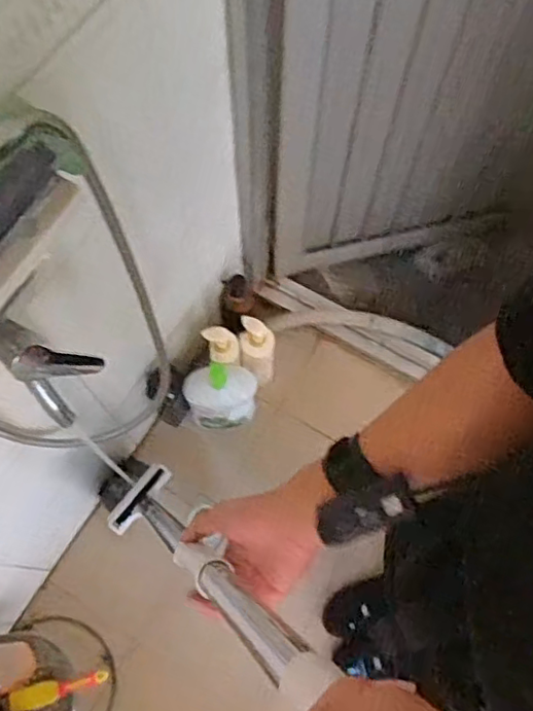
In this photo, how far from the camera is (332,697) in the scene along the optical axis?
0.696 ft

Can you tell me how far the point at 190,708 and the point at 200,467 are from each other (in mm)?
542

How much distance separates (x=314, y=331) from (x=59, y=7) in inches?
46.81

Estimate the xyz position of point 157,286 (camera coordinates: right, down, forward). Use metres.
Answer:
(-0.236, -0.151, 1.347)

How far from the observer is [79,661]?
1.38 metres

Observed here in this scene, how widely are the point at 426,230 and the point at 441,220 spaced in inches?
2.08

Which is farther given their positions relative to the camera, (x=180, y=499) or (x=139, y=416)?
(x=180, y=499)

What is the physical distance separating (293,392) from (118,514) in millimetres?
688

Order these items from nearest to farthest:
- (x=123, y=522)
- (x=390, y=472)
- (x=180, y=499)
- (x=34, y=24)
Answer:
(x=390, y=472), (x=34, y=24), (x=123, y=522), (x=180, y=499)

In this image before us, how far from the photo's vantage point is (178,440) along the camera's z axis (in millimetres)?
1578

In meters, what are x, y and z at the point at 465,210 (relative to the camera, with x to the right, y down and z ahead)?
(0.542, -0.395, 1.691)

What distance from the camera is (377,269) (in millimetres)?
1851

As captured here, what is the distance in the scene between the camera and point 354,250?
177.9cm

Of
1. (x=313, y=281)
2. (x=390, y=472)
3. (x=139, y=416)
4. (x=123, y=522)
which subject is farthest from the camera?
(x=313, y=281)

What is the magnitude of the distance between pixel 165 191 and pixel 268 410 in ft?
2.15

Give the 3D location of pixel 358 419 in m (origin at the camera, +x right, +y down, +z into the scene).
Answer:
(0.243, 0.168, 1.641)

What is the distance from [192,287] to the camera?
141.3 centimetres

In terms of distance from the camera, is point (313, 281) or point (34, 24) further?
point (313, 281)

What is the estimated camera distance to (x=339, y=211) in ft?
5.36

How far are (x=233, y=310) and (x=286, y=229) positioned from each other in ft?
0.93

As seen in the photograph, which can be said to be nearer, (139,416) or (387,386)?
(139,416)

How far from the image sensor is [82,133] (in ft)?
3.34

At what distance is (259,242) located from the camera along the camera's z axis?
1.55 m
